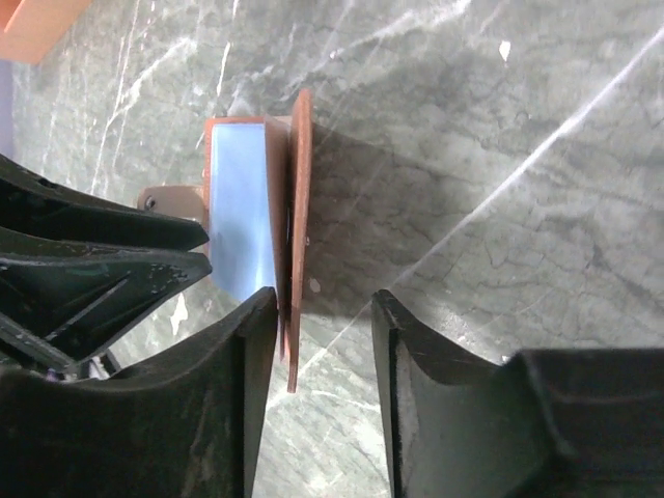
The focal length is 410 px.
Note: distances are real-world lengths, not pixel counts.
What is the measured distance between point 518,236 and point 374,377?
3.64 inches

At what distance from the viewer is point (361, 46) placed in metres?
0.175

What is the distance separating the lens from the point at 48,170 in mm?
494

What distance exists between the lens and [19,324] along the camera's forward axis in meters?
0.174

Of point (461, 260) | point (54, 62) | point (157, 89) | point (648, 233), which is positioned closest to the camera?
point (648, 233)

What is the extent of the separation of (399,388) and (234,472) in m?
0.043

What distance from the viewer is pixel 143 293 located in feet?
0.676

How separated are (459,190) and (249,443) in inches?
4.32

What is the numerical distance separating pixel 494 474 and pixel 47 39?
54.9 cm

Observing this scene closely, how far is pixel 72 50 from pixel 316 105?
0.348m

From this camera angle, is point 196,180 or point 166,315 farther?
point 166,315

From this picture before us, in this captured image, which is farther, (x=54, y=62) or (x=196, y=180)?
(x=54, y=62)

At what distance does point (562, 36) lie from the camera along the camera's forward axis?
0.125 m

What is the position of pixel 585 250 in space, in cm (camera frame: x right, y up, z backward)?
(7.7, -0.1, -12.7)

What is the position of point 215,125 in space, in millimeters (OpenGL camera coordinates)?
(-71, 69, -232)

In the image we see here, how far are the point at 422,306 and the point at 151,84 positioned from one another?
26.1 cm

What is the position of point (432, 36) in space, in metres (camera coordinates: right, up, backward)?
(0.035, 0.079, -0.153)

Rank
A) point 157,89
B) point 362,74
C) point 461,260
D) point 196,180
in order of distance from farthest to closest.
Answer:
point 157,89
point 196,180
point 362,74
point 461,260

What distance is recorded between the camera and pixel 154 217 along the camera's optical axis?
0.222 metres

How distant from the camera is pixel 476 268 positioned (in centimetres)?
15.1

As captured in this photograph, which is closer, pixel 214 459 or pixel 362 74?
pixel 214 459

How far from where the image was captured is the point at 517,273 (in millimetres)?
142

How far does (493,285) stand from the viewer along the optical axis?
14.8cm
